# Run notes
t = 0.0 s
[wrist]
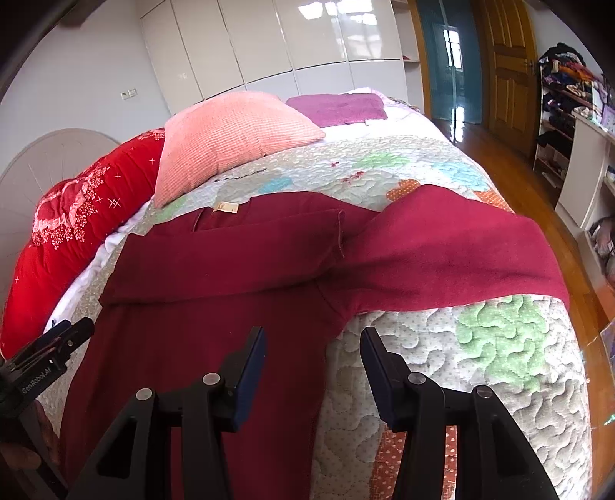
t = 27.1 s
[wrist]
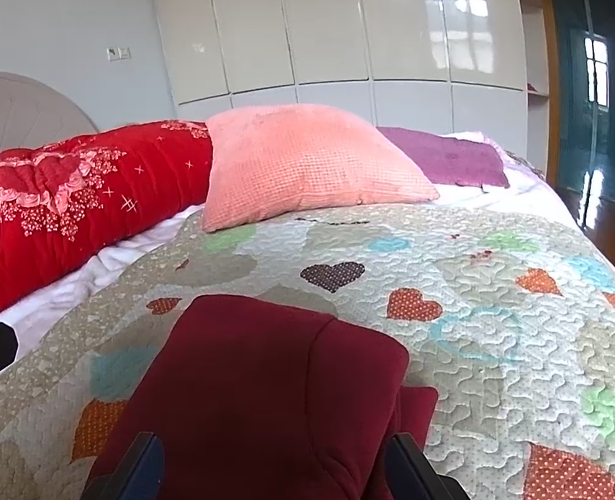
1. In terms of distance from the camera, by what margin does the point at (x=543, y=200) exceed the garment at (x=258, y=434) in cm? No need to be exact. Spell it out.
fifty-two centimetres
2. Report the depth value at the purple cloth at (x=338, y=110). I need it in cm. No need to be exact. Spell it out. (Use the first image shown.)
fifty-eight centimetres
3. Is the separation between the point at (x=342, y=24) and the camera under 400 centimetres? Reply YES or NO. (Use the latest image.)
YES
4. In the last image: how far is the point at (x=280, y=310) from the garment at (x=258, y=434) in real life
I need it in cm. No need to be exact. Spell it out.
eleven centimetres
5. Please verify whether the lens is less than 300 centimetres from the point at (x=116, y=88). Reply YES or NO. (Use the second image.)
YES
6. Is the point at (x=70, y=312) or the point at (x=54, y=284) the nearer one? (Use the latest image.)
the point at (x=70, y=312)
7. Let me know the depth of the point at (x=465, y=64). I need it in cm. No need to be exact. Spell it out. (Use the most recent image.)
one hundred seventy-six centimetres
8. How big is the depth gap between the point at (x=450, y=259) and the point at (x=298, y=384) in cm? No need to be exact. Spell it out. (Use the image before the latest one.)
three centimetres
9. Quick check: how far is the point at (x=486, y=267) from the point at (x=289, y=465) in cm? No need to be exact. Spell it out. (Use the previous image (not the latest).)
twenty-two centimetres
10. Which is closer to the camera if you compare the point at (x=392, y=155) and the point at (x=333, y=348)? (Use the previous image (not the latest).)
the point at (x=333, y=348)
